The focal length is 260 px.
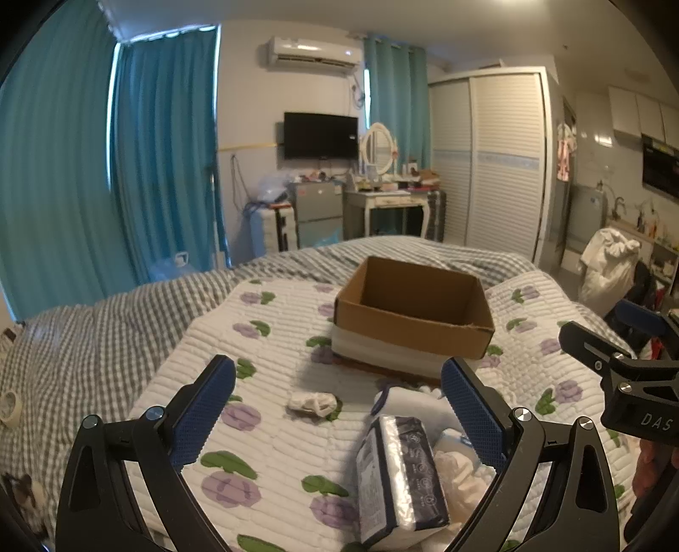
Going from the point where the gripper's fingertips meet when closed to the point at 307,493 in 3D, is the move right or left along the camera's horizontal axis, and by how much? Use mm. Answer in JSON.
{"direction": "left", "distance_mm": 27}

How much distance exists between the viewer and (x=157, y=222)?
5.707 feet

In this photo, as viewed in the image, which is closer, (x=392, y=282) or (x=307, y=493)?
(x=307, y=493)

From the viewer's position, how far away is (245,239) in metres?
2.136

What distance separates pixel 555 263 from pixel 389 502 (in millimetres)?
3235

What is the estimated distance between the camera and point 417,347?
320 millimetres

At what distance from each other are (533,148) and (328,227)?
1952 millimetres

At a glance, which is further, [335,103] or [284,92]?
[335,103]

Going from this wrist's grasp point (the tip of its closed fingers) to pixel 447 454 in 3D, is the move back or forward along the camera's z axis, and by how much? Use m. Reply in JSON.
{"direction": "forward", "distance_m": 0.040}

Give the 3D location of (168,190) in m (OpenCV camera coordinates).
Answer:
(-1.354, -0.773, 1.697)

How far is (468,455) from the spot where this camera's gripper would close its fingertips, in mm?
178

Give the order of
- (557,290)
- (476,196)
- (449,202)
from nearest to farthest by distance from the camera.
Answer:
(557,290), (476,196), (449,202)

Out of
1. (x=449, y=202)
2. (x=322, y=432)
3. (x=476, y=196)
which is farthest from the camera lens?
(x=449, y=202)

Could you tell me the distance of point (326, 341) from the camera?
43.3cm

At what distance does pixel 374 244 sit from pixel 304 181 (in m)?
1.327

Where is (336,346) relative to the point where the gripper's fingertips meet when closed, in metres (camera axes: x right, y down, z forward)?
(0.001, 0.051, 0.237)

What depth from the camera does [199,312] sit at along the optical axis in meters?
0.425

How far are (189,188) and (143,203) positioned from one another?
1.371ft

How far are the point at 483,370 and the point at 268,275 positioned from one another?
489 mm

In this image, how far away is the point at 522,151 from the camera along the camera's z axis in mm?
1628

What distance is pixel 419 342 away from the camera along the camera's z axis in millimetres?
316

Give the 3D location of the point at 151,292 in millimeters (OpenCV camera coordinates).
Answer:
(-418, 15, 488)

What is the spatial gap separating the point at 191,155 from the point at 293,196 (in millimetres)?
956

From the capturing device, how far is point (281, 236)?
6.176 ft

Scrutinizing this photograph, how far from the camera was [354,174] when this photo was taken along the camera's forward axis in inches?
89.48

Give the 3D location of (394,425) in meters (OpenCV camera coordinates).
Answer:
(0.052, 0.124, 0.207)

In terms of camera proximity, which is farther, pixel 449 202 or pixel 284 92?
pixel 449 202
